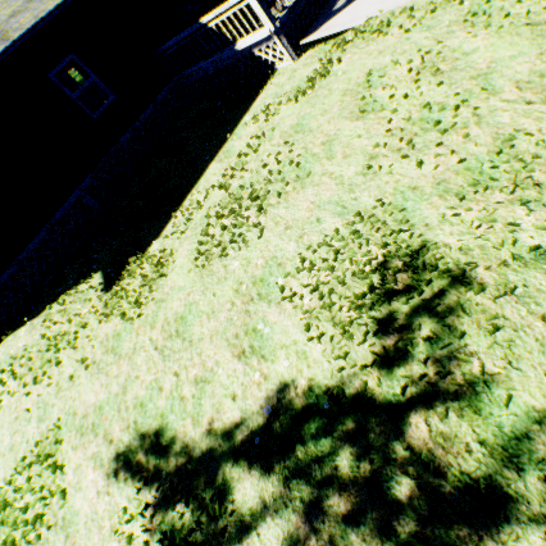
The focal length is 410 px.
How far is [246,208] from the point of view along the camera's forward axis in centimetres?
653

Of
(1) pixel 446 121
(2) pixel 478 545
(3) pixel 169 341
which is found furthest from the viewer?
(3) pixel 169 341

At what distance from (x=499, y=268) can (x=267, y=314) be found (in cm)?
257

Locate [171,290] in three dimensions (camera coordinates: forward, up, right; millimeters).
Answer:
(6650, -245, -1625)

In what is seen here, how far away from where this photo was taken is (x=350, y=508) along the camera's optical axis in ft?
11.3

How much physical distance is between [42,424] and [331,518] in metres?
5.11

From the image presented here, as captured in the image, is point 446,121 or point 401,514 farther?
point 446,121

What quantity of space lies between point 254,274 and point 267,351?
48.0 inches

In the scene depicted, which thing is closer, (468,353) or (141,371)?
(468,353)

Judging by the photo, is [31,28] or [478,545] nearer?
[478,545]

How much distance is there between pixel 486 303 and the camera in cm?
359

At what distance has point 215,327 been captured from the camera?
548 cm

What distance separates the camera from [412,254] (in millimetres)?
4222

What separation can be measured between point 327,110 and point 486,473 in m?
5.80

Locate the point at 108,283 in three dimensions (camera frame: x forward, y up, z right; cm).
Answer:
(860, -18, -340)

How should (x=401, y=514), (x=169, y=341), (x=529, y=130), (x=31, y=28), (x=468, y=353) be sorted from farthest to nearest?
(x=31, y=28) → (x=169, y=341) → (x=529, y=130) → (x=468, y=353) → (x=401, y=514)

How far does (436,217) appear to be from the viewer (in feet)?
14.2

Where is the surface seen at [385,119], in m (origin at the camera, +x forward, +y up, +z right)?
(5.79, 2.26, 1.65)

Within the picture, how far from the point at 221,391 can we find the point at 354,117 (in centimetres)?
451

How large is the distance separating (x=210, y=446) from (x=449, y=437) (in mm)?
2401

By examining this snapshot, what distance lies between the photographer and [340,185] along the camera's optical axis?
5570 mm

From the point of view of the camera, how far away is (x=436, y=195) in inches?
176

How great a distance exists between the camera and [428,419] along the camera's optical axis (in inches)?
134
